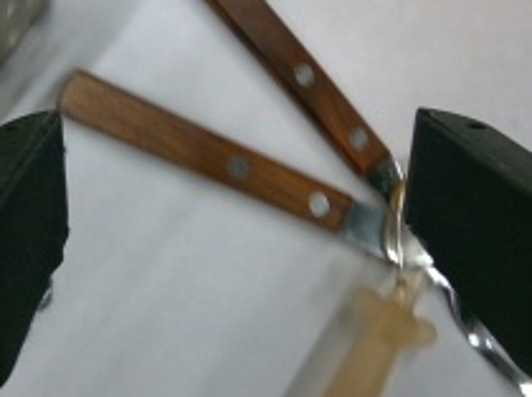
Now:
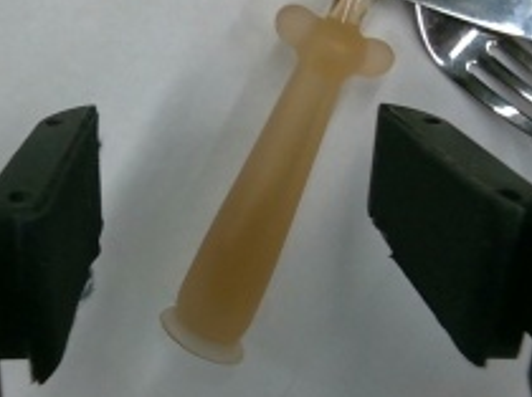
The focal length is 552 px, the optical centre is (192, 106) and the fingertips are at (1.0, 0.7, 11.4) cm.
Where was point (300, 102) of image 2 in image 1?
[367, 362]
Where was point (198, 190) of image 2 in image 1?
out of view
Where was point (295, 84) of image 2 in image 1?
[361, 343]
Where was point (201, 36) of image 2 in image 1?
[290, 293]
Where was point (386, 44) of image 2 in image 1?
[430, 323]
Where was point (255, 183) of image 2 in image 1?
out of view
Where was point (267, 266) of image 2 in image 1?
out of view
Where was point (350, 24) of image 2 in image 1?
[407, 308]
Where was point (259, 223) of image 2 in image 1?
out of view
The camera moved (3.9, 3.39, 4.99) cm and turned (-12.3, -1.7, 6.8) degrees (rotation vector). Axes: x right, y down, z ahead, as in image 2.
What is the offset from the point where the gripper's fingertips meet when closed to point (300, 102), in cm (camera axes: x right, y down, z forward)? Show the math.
In image 1: (367, 362)
Lens distortion: small
Corrected for the turn = (367, 362) rotated by (12.3, 1.7, -6.8) degrees = (393, 210)
Parallax in y = 210 - 102 = 108 px
Pixels from centre = 210 - 106 = 104 px
Depth = (focal length * move down - pixels from centre * move ahead) / parallax = (552 * 3.39 - 104 * 4.99) / 108 = (1871.28 - 518.96) / 108 = 1352.32 / 108 = 12.5 cm
Right of the camera = (x - centre x) * depth / focal length = (300 - 192) * 12.5 / 552 = 2.4 cm
Down from the camera = (y - centre y) * depth / focal length = (102 - 106) * 12.5 / 552 = -0.1 cm
Offset = (right, down, depth) - fingertips = (2.4, -0.1, 12.5) - (1.0, 0.7, 11.4) = (1.4, -0.8, 1.1) cm
Would the fingertips close on that exact spot? maybe
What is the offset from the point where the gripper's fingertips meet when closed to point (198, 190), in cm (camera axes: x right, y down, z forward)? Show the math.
In image 1: out of view, so can't triangulate
Depth by eye ~ 13.3 cm
Right of the camera = (x - centre x) * depth / focal length = (198 - 192) * 13.3 / 552 = 0.1 cm
Down from the camera = (y - centre y) * depth / focal length = (190 - 106) * 13.3 / 552 = 2.0 cm
Offset = (right, down, depth) - fingertips = (0.1, 2.0, 13.3) - (1.0, 0.7, 11.4) = (-0.9, 1.3, 1.9) cm
Would the fingertips close on that exact spot? no
